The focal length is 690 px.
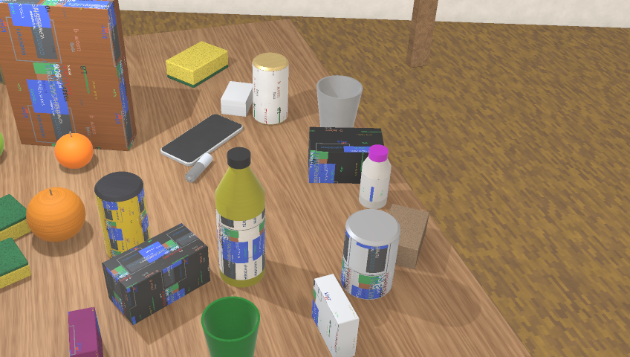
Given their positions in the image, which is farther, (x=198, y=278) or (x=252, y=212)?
(x=198, y=278)

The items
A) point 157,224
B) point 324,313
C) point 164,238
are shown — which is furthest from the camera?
point 157,224

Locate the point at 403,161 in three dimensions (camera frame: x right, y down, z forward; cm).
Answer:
(36.1, -6.9, 283.5)

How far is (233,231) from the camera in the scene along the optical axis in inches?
35.89

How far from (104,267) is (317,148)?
401 mm

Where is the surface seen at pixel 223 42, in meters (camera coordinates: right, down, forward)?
(-0.207, -0.310, 1.570)

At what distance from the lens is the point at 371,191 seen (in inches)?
43.43

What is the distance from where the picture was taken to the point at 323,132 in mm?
1179

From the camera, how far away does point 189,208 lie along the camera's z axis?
43.53 inches

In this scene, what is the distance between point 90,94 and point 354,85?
46.2 centimetres

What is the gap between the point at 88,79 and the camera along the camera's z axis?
113.7cm

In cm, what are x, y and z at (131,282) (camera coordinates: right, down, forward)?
(-23.5, 13.2, 88.2)

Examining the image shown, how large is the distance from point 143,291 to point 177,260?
58mm

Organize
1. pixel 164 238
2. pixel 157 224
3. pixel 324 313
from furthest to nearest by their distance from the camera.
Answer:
pixel 157 224 > pixel 164 238 > pixel 324 313

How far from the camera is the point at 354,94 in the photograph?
50.11 inches

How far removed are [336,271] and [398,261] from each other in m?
0.093

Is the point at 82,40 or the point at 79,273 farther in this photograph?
the point at 82,40

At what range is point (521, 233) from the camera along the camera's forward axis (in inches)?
99.02

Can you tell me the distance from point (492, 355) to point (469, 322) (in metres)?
0.059

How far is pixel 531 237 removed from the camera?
2.498m

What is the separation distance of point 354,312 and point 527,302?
5.103 feet

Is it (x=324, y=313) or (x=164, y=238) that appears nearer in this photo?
(x=324, y=313)

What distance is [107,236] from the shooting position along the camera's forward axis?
3.206 feet
